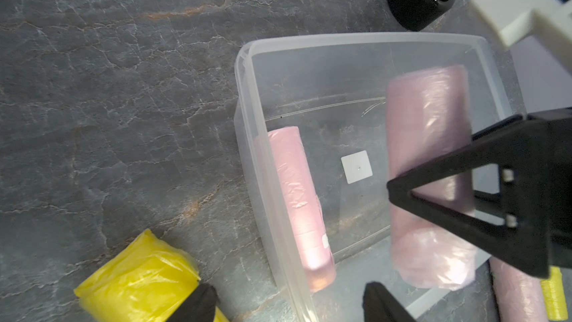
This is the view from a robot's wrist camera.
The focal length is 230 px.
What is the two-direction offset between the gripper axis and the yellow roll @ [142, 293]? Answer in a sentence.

Move the gripper 8.6 cm left and 3.7 cm down.

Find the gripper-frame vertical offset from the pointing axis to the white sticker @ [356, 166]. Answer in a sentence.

Go 3.4 cm down.

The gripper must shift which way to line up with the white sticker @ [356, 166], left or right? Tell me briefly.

Looks like right.

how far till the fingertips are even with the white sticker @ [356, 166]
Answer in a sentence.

It's 18.1 cm.

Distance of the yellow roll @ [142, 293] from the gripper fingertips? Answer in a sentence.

I estimate 9.7 cm.

